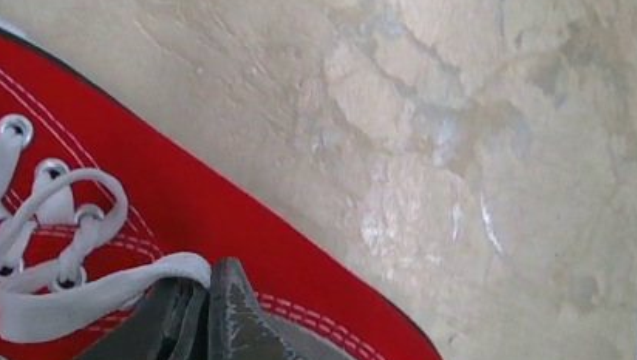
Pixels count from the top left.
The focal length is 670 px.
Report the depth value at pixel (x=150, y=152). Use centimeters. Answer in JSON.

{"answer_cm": 18.0}

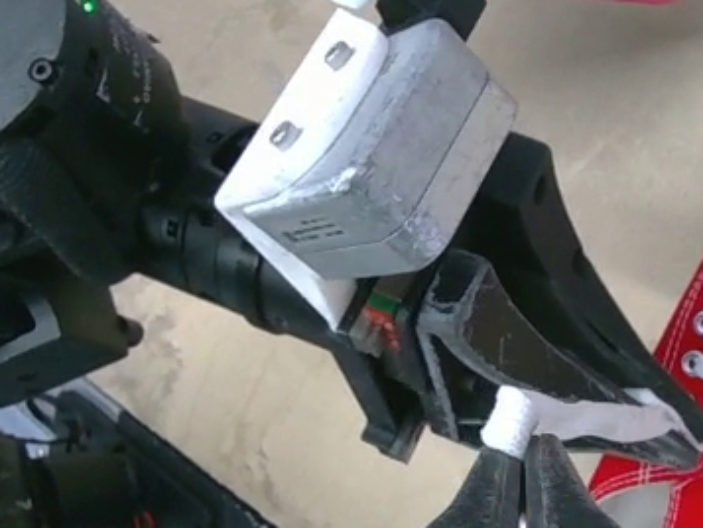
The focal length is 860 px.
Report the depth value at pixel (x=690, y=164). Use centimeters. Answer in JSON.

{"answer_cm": 35.1}

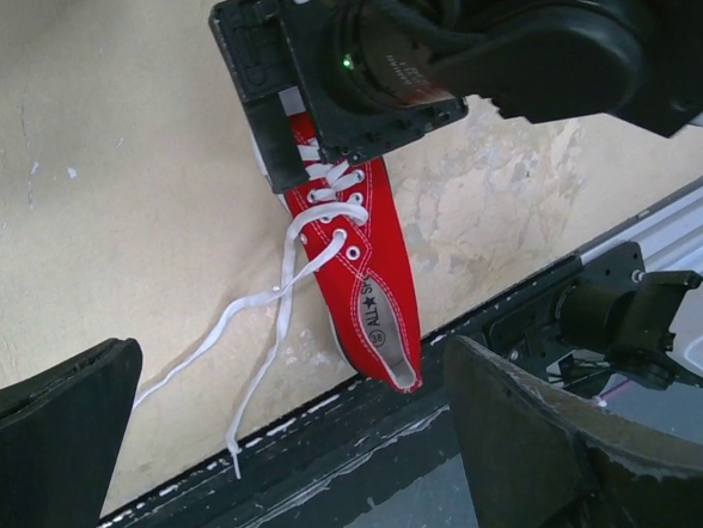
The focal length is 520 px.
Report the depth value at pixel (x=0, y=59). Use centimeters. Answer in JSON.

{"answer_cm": 30.0}

